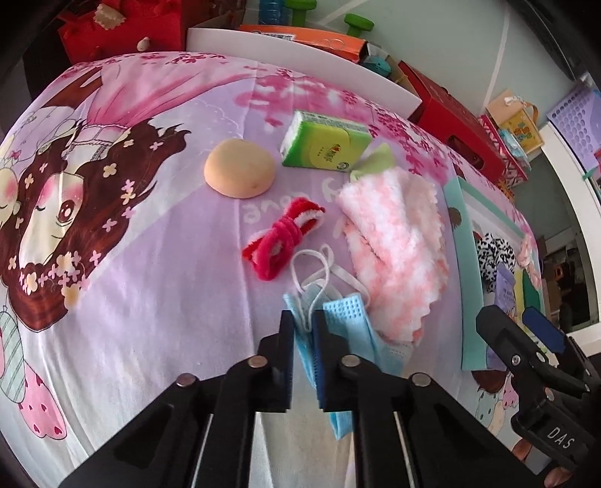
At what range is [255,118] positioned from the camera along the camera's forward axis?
185 mm

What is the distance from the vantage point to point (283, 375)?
7.4 centimetres

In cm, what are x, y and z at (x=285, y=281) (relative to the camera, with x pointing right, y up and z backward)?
(-0.9, -1.4, -14.2)

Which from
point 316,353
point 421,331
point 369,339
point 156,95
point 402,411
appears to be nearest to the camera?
point 402,411

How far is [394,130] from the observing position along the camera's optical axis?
0.26m

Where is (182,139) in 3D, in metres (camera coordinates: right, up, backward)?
(-0.095, 0.097, -0.152)

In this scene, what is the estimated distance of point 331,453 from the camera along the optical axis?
0.358 ft

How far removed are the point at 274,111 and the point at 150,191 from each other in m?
0.14

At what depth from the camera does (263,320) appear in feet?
0.42

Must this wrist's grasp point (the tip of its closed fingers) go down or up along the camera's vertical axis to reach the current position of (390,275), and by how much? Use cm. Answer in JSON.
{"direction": "up", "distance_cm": 2.4}

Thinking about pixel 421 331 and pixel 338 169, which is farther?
pixel 338 169

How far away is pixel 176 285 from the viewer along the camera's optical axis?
0.12m

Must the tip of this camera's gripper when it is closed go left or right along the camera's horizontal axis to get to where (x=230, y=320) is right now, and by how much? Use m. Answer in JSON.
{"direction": "left", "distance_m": 0.039}

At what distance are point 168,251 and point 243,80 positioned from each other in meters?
0.22

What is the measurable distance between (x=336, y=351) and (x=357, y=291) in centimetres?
7.5

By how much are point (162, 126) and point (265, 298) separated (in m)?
0.17

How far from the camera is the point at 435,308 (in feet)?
0.58

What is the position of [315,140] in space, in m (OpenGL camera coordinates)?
(0.012, 0.087, -0.155)

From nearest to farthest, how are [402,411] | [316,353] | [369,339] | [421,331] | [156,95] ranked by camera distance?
1. [402,411]
2. [316,353]
3. [369,339]
4. [421,331]
5. [156,95]

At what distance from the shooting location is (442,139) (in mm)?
384

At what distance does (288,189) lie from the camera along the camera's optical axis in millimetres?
169

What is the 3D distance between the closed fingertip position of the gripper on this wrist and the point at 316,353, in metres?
0.04

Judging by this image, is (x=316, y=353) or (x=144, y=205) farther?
(x=144, y=205)

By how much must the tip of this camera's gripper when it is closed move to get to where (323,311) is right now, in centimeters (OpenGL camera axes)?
(1.3, 0.6, 0.8)

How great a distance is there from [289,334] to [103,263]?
12.1 cm

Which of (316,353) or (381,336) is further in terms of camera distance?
(381,336)

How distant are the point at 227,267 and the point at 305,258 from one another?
5.1 centimetres
